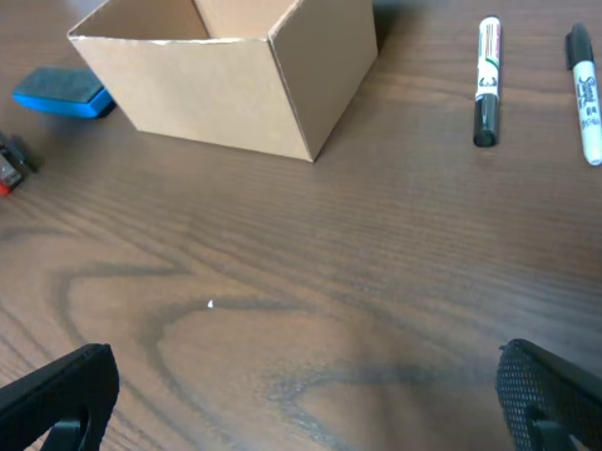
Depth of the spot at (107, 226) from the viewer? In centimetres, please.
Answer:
Around 31.9 centimetres.
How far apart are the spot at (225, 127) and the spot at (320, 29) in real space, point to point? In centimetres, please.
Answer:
The distance is about 9.7 centimetres.
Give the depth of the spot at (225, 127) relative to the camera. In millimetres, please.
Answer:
Close to 304 millimetres.
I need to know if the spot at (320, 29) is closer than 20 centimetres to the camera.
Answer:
Nope
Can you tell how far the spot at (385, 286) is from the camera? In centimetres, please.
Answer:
22.6 centimetres from the camera.
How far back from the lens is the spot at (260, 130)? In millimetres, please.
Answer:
Estimated at 286 millimetres.
